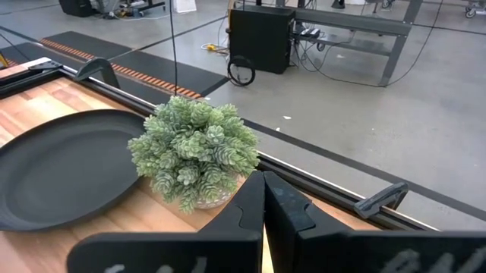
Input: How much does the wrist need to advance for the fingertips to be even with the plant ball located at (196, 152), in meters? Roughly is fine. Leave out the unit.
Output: 0.14
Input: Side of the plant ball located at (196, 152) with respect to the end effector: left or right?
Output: left
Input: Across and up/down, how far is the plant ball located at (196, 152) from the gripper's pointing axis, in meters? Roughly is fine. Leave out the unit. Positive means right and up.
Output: -0.06, -0.05
